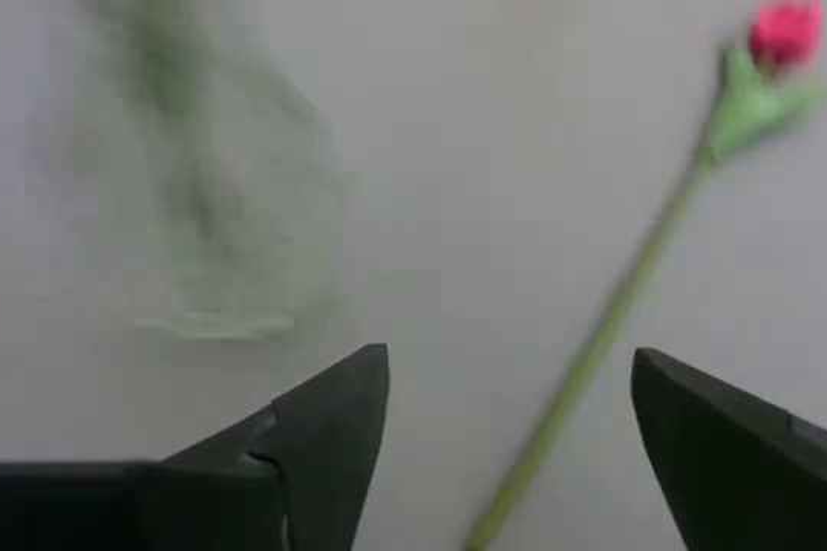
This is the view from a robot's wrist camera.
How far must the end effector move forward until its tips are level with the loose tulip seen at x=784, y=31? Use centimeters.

21.7 cm

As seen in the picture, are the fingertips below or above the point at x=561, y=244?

Below

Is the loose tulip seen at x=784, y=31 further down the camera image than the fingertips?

No

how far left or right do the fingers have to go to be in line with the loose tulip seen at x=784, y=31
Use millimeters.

Right by 169 mm

